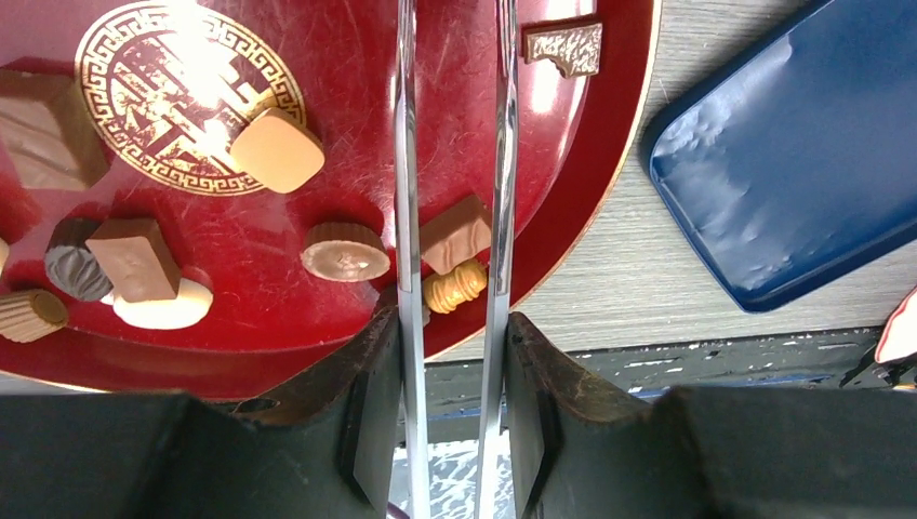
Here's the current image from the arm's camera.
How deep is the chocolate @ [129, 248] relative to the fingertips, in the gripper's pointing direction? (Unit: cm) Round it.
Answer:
About 3 cm, forward only.
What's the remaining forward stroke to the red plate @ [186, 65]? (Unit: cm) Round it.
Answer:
Approx. 6 cm.
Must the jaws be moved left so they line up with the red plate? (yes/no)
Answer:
Yes.
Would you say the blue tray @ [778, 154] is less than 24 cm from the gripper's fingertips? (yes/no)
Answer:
Yes.
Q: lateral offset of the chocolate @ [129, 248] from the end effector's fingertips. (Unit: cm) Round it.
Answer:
Roughly 12 cm left.
